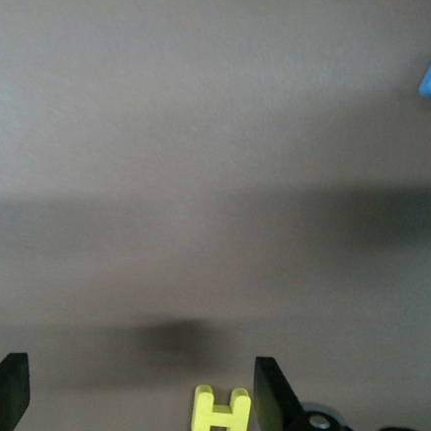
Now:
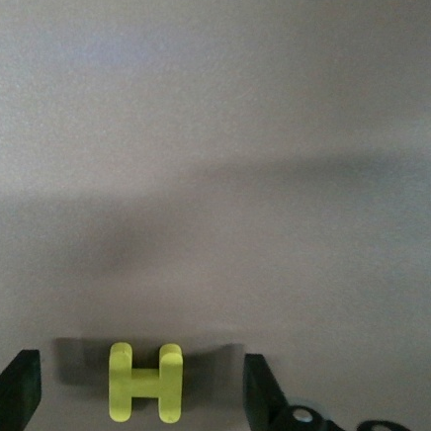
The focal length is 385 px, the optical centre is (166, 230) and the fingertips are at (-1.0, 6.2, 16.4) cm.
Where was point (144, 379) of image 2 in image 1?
[221, 413]
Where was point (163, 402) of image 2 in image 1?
out of view
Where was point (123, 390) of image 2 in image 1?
[203, 420]
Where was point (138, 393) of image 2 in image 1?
[215, 423]
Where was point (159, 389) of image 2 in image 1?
[232, 421]
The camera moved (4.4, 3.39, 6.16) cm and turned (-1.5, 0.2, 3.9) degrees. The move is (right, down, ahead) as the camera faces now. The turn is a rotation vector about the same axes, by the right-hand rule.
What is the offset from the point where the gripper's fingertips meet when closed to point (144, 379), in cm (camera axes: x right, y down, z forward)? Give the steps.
Match in image 1: (221, 413)
Lens distortion: small
Without the rotation = (221, 413) rotated by (1.5, -0.2, -3.9) degrees = (231, 397)
Disparity in x = 231 - 144 = 87 px
Pixels from centre = 231 - 166 = 65 px
Depth = (focal length · move right - pixels from centre · move ahead) / disparity = (385 · 4.4 - 65 · 6.16) / 87 = (1694 - 400.4) / 87 = 1293.6 / 87 = 14.9 cm
Right of the camera = (x - centre x) · depth / focal length = (144 - 166) · 14.9 / 385 = -0.9 cm
Down from the camera = (y - centre y) · depth / focal length = (379 - 230) · 14.9 / 385 = 5.8 cm
From the fingertips = (right, down, depth) - fingertips = (-0.9, 5.8, 14.9) - (-1.0, 6.2, 16.4) = (0.1, -0.4, -1.5) cm
Between the fingers? yes
